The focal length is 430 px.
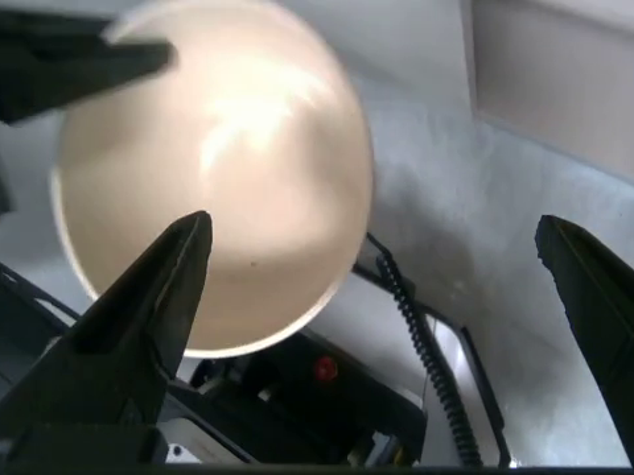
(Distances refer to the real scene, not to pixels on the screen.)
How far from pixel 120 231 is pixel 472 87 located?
44.5 cm

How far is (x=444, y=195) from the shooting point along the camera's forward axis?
71.6 cm

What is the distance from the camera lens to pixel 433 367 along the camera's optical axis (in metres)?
0.476

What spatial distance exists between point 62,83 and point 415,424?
50.6cm

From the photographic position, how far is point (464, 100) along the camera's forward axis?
538 millimetres

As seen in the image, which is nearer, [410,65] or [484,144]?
[410,65]

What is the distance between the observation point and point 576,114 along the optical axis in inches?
20.91

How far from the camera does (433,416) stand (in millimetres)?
483

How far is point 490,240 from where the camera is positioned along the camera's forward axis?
68.1cm

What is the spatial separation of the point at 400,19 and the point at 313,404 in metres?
0.489

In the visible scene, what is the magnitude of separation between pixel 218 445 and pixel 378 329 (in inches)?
10.79

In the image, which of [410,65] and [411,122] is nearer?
[410,65]

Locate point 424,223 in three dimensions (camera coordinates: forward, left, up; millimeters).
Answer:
(727, -182, 24)

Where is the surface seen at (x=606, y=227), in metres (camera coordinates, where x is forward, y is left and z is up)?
(0.618, -0.429, 0.015)

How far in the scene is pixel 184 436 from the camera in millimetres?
342

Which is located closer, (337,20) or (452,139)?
(337,20)

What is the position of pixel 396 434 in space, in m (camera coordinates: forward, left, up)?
(0.553, -0.102, -0.252)

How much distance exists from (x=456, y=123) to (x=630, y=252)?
32.8 cm

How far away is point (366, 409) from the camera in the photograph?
0.574m

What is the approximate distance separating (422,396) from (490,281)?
0.806ft

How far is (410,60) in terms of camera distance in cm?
49.7
